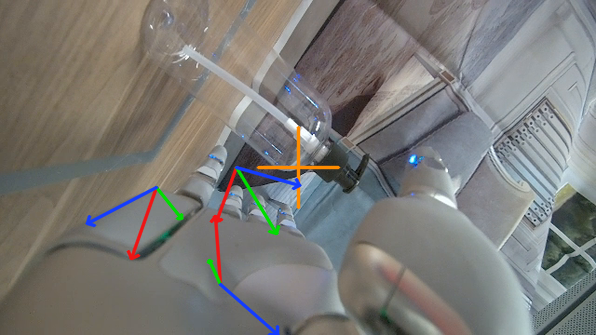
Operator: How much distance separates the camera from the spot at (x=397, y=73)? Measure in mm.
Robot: Approximately 344 millimeters
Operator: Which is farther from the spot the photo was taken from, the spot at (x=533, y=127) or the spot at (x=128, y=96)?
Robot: The spot at (x=533, y=127)
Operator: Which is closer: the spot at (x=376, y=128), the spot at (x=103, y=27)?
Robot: The spot at (x=103, y=27)
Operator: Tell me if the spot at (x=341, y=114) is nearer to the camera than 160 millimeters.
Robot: No
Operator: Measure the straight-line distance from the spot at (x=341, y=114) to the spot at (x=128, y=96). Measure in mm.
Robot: Approximately 315 millimeters
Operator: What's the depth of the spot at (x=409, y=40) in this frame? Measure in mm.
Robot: Approximately 335 millimeters
